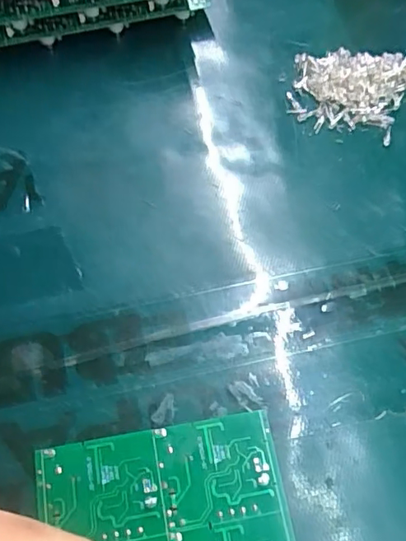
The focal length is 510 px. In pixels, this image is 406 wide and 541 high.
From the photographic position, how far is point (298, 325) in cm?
26.2

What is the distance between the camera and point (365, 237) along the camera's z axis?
0.290 m

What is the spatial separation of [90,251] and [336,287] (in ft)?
0.443

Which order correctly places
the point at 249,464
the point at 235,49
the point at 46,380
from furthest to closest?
the point at 235,49
the point at 46,380
the point at 249,464

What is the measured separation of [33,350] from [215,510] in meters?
0.120

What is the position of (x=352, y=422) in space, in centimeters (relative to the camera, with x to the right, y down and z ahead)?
(7.3, 7.5, 24.0)

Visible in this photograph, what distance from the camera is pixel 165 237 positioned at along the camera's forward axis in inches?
11.28

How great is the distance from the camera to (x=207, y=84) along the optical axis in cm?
34.5

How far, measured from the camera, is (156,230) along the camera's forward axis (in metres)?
0.288

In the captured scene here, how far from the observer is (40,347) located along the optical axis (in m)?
0.257

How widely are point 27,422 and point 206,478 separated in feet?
0.297

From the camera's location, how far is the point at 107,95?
0.338 metres

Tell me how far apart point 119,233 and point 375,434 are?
171 mm

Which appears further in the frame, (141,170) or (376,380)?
(141,170)

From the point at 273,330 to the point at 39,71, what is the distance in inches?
9.13

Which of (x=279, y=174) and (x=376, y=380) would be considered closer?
(x=376, y=380)

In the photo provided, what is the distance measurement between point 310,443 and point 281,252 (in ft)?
0.342

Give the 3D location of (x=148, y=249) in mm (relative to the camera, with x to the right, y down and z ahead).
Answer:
(-30, -9, 282)

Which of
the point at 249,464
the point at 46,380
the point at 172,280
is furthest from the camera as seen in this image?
the point at 172,280

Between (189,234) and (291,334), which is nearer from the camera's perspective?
(291,334)

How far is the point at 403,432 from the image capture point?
23.8 centimetres

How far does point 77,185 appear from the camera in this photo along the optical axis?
308mm

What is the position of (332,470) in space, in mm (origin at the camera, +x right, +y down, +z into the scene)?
(61, 95, 230)
